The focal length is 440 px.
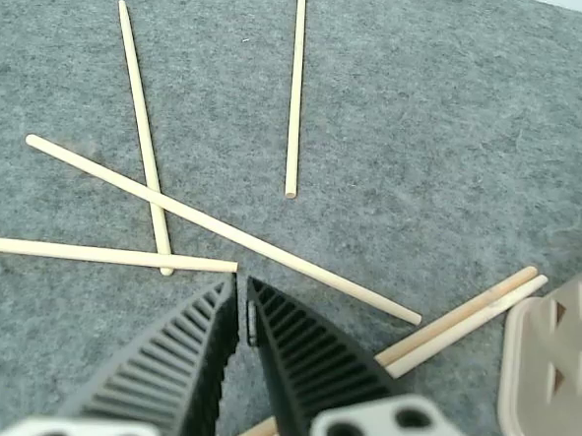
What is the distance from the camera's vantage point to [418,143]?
25.0cm

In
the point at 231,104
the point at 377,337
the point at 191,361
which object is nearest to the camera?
the point at 191,361

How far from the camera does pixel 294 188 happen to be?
8.66 inches

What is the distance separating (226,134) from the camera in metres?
0.23

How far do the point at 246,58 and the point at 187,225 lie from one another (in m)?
0.12

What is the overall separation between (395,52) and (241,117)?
11.9 centimetres

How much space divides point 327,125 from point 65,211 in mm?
139

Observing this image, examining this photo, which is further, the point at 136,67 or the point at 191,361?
the point at 136,67

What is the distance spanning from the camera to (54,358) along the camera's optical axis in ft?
0.54

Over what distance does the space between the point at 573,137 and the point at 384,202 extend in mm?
137

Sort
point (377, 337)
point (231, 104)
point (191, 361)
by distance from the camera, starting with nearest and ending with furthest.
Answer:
point (191, 361), point (377, 337), point (231, 104)

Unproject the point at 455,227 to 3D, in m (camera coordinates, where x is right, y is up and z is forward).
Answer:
(0.082, -0.005, 0.222)

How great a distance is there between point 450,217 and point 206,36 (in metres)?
0.18

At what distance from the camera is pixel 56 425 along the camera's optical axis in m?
0.07

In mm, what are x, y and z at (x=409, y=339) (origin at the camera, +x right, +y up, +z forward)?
(49, -51, 187)

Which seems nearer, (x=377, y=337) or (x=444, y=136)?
(x=377, y=337)

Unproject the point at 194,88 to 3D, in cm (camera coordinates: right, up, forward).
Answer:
(-5.4, 7.3, 24.7)

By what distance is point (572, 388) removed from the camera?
149mm

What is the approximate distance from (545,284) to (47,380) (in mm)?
215

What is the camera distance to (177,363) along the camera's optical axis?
9.3 centimetres

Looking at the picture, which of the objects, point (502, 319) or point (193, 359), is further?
point (502, 319)

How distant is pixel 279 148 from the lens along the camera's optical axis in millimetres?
233

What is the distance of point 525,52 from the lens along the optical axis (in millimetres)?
309
